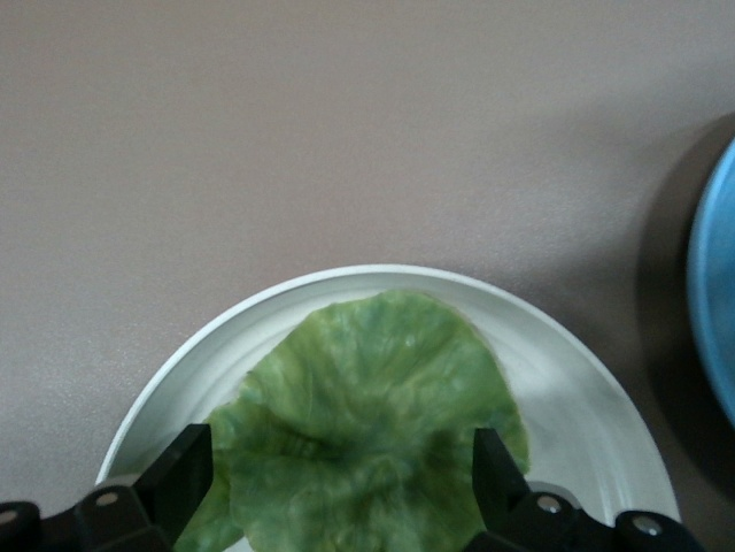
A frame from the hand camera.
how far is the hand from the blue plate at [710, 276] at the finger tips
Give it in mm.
It's 156 millimeters.
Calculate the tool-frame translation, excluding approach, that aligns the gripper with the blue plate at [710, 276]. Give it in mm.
It's 142 millimeters right and 63 millimeters up.
